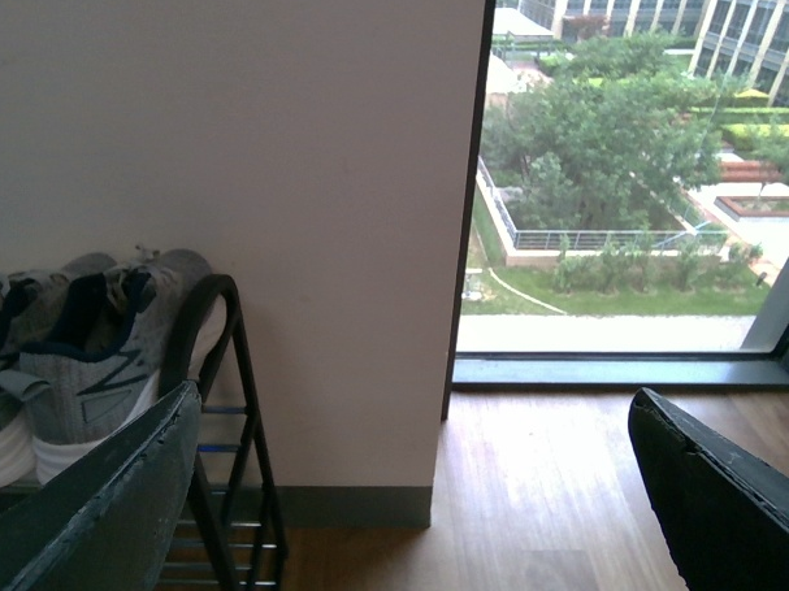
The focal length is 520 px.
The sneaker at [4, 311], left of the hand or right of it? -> left
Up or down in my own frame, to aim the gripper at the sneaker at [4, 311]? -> down
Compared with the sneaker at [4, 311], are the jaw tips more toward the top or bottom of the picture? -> bottom
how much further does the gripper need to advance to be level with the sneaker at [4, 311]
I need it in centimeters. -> about 24.7 centimeters
